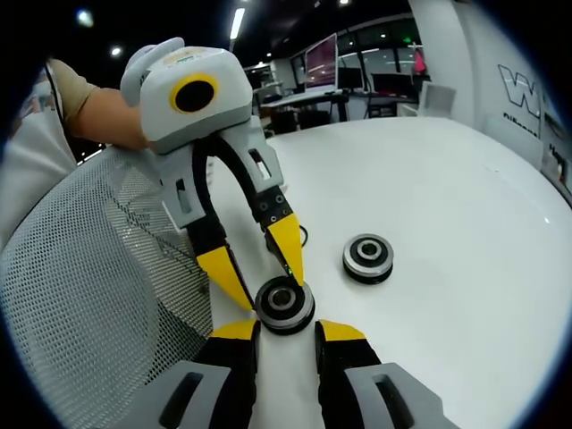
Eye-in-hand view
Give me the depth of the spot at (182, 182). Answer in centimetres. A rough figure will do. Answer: It's roughly 11 cm from the lens.
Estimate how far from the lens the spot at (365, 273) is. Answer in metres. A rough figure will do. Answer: I'd say 0.13 m.
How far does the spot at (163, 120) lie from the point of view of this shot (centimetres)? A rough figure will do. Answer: The camera is 8 cm from the spot at (163, 120).
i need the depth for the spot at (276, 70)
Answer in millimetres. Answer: About 3497 mm.
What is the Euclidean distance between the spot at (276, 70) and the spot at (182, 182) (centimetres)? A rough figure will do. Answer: 514 cm or so.
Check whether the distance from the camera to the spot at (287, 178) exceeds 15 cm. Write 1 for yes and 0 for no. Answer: 1
